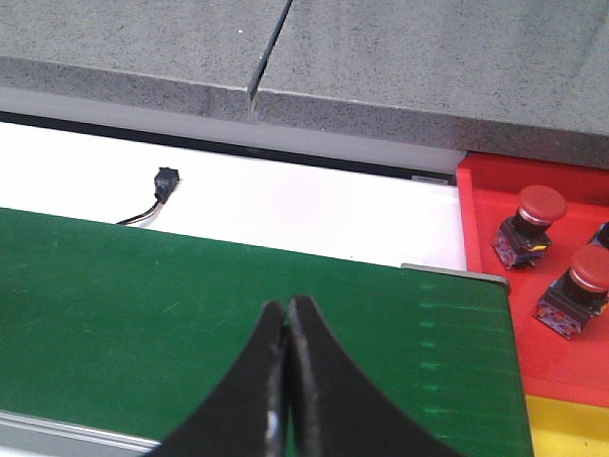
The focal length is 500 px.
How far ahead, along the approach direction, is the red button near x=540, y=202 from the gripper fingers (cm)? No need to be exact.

29 cm

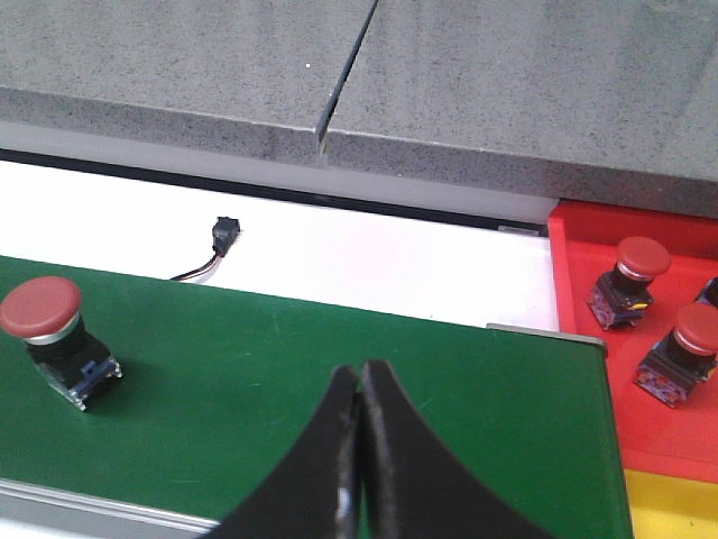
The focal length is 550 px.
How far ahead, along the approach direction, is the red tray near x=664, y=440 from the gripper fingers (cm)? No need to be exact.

22 cm

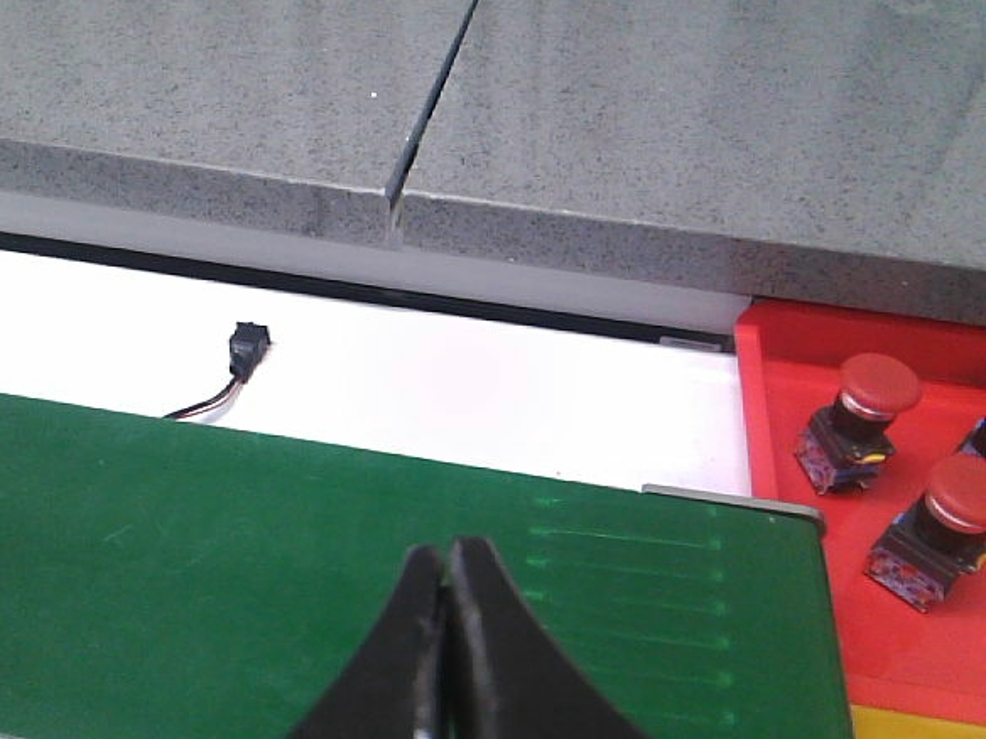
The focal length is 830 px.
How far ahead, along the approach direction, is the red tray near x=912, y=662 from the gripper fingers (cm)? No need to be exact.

22 cm

